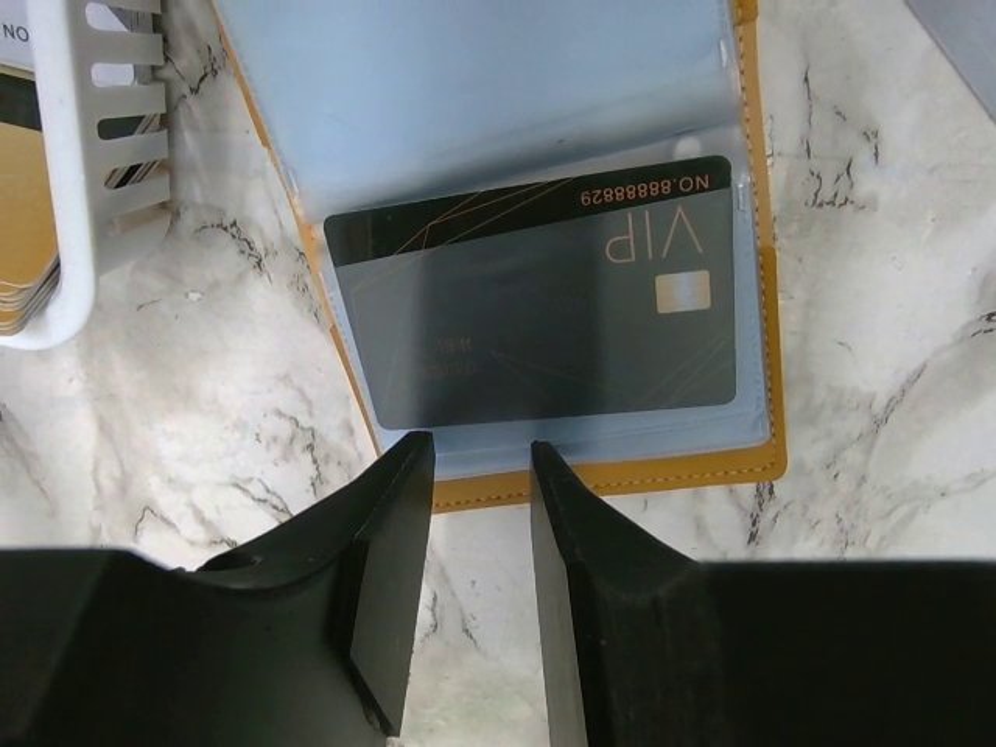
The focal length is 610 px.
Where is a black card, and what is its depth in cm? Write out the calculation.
Pixel: (565, 296)
Opposite edges: (354, 334), (732, 278)
Apparent span = sqrt((732 - 354)^2 + (334 - 278)^2) = 382 px
Real span: about 8.4 cm
Depth = focal length * real span / apparent span = 610 * 8.4 / 382 = 13.4 cm
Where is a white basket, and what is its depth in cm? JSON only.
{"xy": [67, 45], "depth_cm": 9.6}
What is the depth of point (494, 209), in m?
0.124
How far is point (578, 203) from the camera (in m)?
0.121
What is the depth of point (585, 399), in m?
0.139
